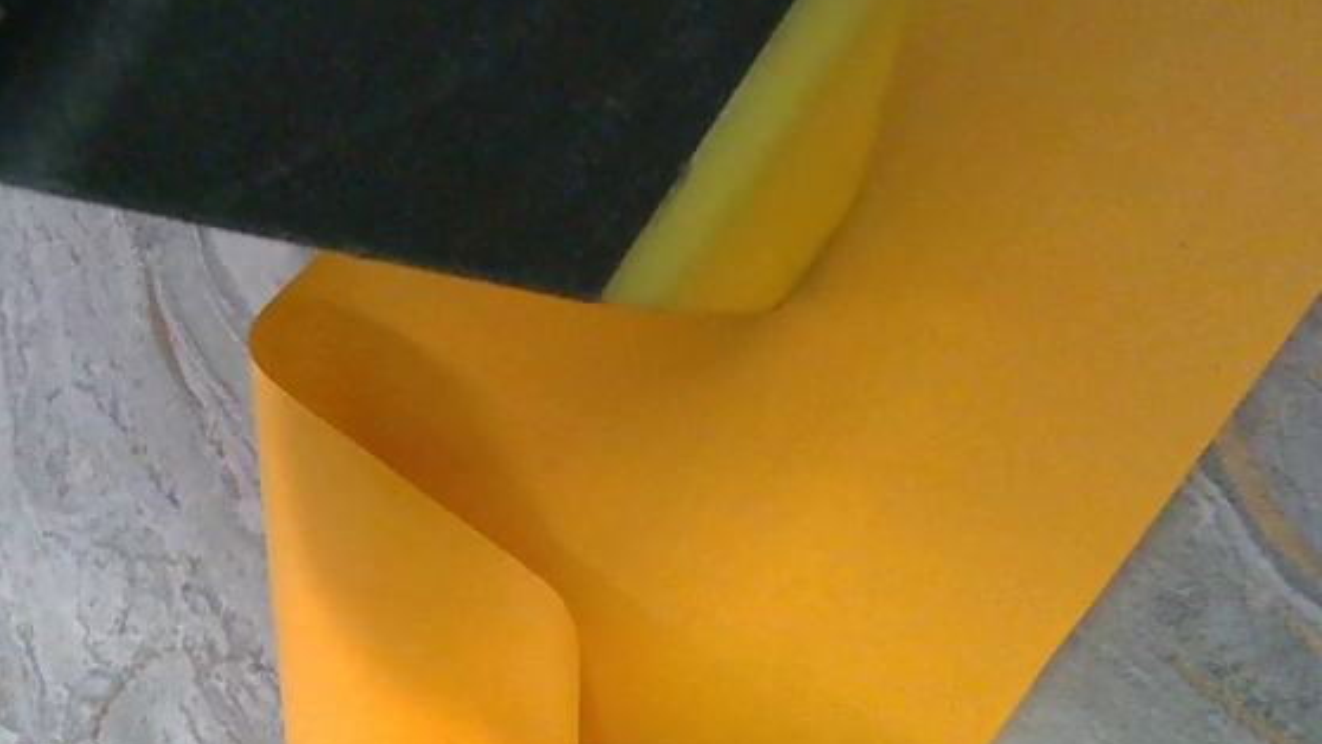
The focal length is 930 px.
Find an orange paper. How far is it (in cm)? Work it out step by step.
Position in the image: (771, 555)
Opposite edges: (257, 374), (1256, 374)
Span in pixels = 1256 - 257 = 999 px
Physical span ~ 11.2 cm
Distance from the camera = focal length * physical span / span in pixels = 930 * 11.2 / 999 = 10.4 cm
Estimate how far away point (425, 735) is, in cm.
10.8
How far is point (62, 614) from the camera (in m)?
0.140
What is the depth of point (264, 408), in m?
0.125
